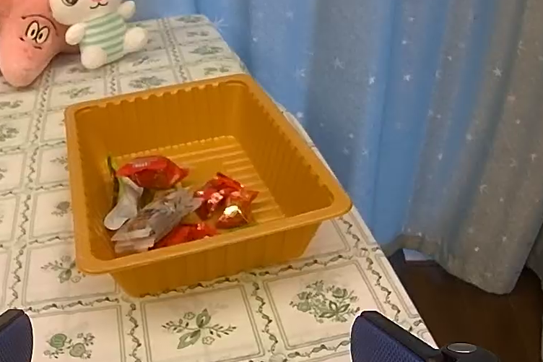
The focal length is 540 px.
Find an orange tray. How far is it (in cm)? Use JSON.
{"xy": [310, 162], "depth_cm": 47.1}
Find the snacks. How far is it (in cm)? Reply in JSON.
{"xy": [176, 205], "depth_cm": 47.7}
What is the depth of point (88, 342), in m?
0.410
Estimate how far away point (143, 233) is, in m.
0.442
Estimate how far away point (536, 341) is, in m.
1.200
